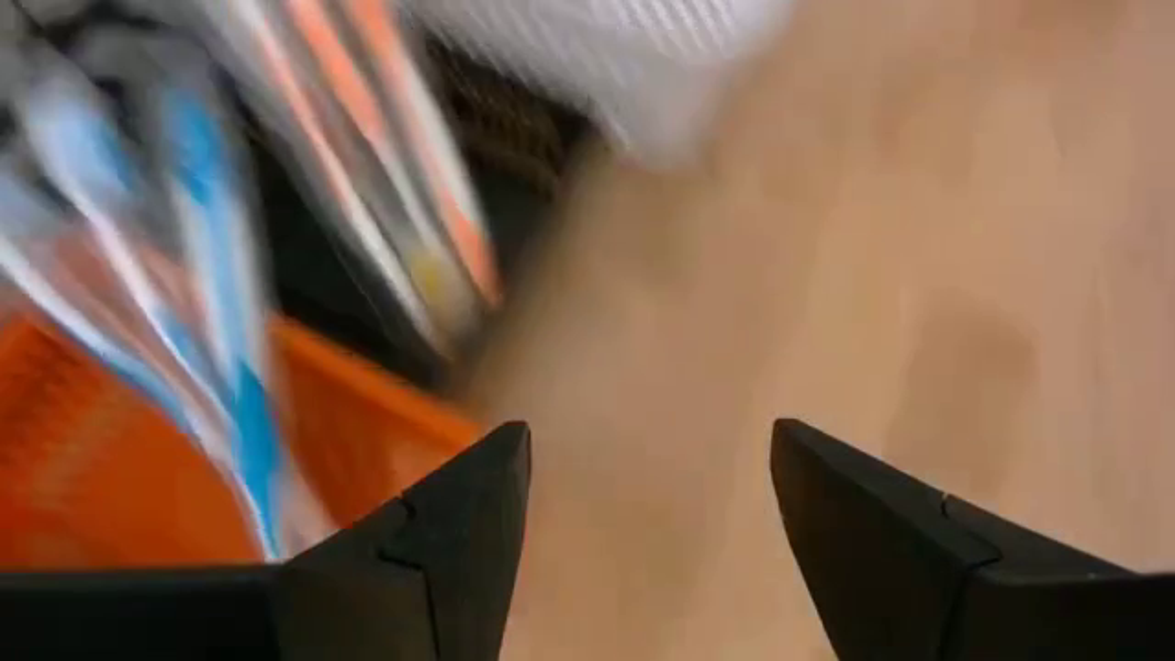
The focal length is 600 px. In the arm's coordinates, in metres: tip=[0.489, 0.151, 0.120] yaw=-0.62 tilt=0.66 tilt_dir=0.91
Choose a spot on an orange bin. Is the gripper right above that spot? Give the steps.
Orange bin: at (116, 498)
Where the gripper would land: (612, 484)
Offset right in the picture ≈ -0.180 m
Offset up in the picture ≈ -0.006 m
Picture right, in the arm's axes = (cos(yaw), sin(yaw)) = (cos(-0.62), sin(-0.62)) = (0.814, -0.581)
Picture up, in the arm's axes = (-sin(yaw), cos(yaw)) = (0.581, 0.814)
Move = offset right × picture right + offset up × picture up = -0.180 × (0.814, -0.581) + (-0.006) × (0.581, 0.814) = (-0.150, 0.100) m
New position = tip + move = (0.489, 0.151) + (-0.150, 0.100) = (0.339, 0.251) m
Length of the move = √((-0.150)² + 0.100²) = 0.180 m
Lined up (within 0.02 m)? 0.180 ≥ 0.02, so no
